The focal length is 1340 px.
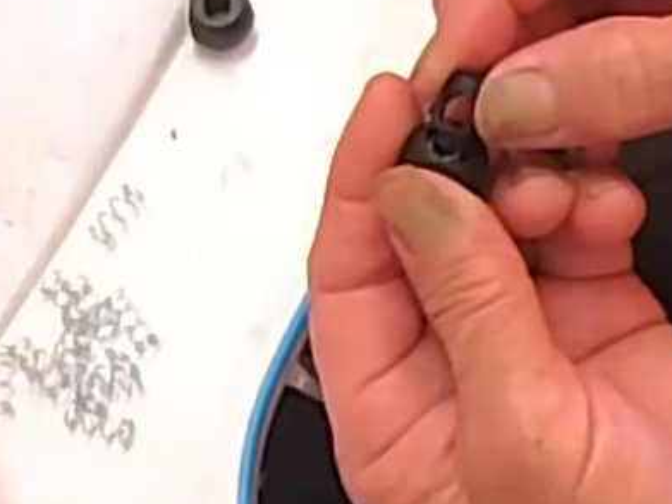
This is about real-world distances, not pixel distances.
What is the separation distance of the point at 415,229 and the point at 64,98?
0.125m

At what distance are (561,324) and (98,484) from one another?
0.379ft

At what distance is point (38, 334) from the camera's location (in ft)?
1.096

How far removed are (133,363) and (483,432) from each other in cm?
10.9

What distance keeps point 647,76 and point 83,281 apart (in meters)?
0.155

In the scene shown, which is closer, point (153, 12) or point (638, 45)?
point (638, 45)

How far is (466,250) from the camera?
265mm

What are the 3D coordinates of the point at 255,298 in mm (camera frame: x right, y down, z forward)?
(-20, 11, 337)

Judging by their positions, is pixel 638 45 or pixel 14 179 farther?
pixel 14 179

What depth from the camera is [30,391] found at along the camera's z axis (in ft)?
1.079

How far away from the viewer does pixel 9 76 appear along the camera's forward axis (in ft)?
1.161

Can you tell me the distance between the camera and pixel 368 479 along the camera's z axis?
0.911 feet

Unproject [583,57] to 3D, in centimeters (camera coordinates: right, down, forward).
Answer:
(4.8, -3.7, 25.6)

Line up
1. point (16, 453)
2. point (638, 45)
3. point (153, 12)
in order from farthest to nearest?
point (153, 12) > point (16, 453) > point (638, 45)

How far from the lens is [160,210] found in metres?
0.345

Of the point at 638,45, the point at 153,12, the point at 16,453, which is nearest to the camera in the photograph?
the point at 638,45

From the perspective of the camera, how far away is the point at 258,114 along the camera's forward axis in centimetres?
35.6

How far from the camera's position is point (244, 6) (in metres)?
0.358

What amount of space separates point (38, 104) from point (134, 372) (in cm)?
7.7

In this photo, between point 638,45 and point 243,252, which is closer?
point 638,45

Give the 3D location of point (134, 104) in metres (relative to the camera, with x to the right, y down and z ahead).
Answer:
(-0.053, -0.039, 0.356)

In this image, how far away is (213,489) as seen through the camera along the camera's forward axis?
322 mm

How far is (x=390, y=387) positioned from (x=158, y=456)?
7.3 cm
